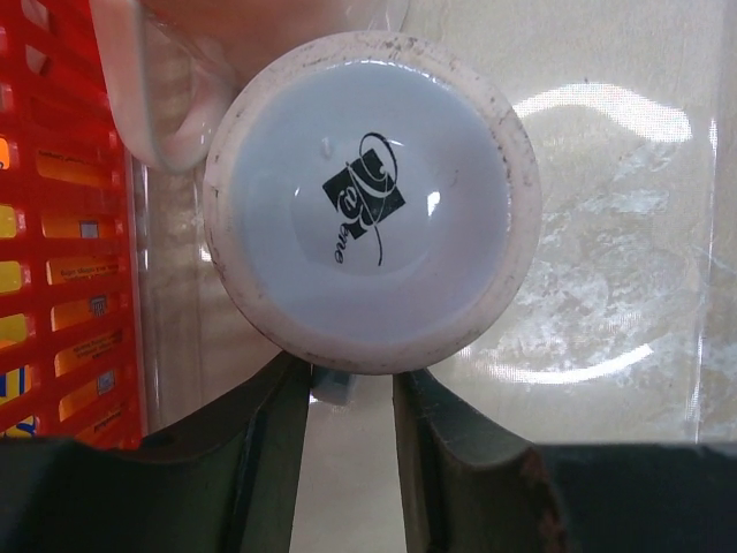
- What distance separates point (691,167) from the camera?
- Approximately 17.1 cm
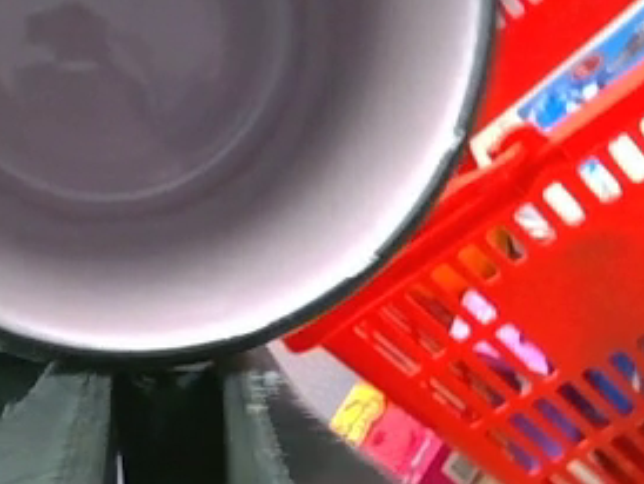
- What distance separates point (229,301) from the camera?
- Approximately 12.6 cm
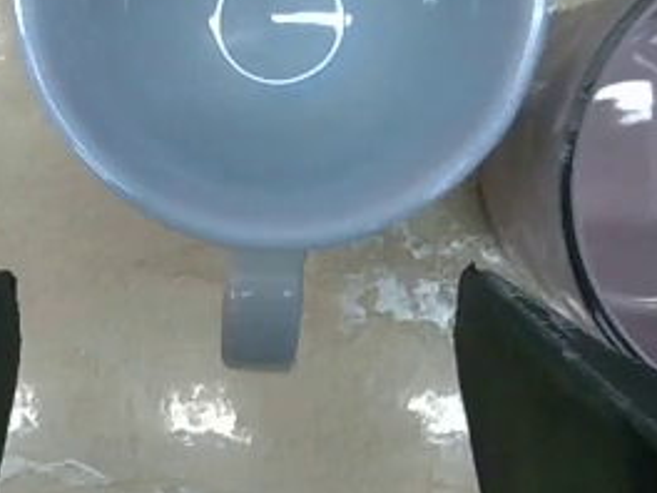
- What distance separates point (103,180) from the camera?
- Approximately 15.3 cm
